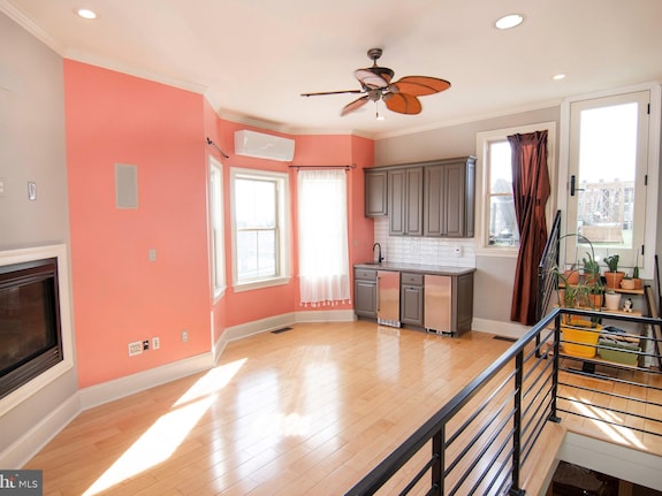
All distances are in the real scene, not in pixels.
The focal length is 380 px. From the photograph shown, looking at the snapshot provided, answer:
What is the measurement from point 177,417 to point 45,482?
914mm

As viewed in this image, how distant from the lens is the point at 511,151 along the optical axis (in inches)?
191

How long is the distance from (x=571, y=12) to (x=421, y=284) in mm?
3402

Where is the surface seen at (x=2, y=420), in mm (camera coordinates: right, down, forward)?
(-2040, 1074, 2380)

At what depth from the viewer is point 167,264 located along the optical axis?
12.3 ft

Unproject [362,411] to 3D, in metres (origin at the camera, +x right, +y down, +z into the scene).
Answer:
(0.26, 1.35, 3.15)

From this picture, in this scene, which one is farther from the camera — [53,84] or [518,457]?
[53,84]

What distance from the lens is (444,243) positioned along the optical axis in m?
5.64

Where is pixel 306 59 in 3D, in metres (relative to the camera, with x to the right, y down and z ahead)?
(-0.21, -1.63, 3.31)

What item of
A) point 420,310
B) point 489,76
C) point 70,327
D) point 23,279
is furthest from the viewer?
point 420,310

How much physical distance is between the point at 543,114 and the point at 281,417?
177 inches

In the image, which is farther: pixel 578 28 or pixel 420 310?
pixel 420 310

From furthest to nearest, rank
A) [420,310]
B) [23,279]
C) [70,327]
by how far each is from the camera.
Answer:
[420,310], [70,327], [23,279]

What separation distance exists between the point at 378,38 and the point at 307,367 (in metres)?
3.18

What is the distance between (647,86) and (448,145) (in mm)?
2214

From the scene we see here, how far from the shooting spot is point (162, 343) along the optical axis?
12.3 feet

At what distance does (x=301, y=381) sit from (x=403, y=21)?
320cm

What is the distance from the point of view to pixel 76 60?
10.2 feet

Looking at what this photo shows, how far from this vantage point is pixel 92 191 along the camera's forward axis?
3.24m

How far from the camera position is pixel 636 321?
2.50 meters

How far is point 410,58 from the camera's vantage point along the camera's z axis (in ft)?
10.9

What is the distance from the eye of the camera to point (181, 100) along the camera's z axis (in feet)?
12.5

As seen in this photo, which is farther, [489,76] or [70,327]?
[489,76]
